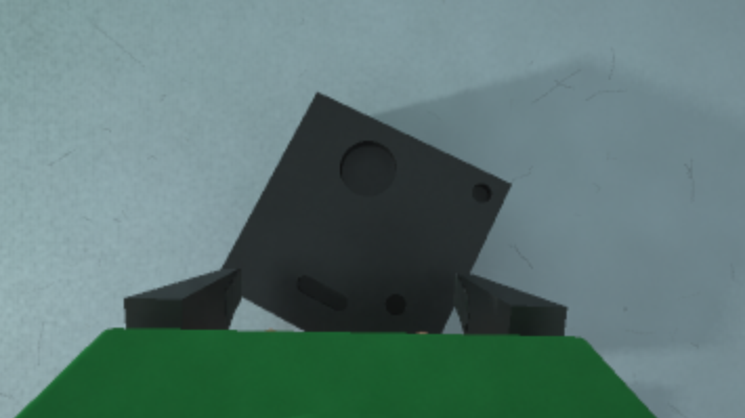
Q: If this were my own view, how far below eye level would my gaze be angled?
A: 83 deg.
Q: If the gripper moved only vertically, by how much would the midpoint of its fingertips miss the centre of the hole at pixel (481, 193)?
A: 6.6 cm.
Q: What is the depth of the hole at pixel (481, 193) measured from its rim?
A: 0.8 cm.
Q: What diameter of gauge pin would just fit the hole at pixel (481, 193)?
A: 0.9 cm.
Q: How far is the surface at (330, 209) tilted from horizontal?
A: 0 deg.
